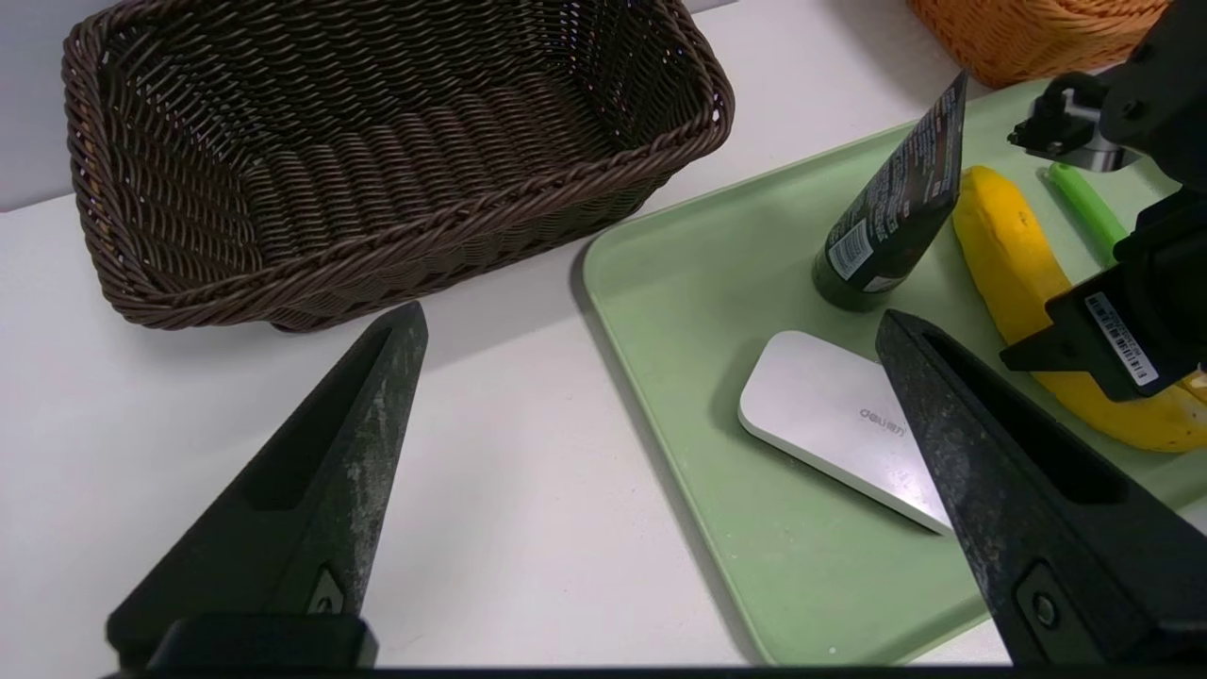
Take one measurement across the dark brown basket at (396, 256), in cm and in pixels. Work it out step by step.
True size ≈ 27.8 cm
Edges: (70, 166), (686, 166)
Size in the image = 686 - 70 = 616 px
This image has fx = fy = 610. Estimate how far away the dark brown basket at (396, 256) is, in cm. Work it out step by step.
Distance from the camera = focal length · true size / size in the image = 610 · 27.8 / 616 = 27.5 cm
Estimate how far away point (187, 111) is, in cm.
33.9
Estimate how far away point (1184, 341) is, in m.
0.24
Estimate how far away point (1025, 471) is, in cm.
7.9
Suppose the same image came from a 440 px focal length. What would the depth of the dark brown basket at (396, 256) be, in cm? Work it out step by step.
Distance from the camera = focal length · true size / size in the image = 440 · 27.8 / 616 = 19.9 cm
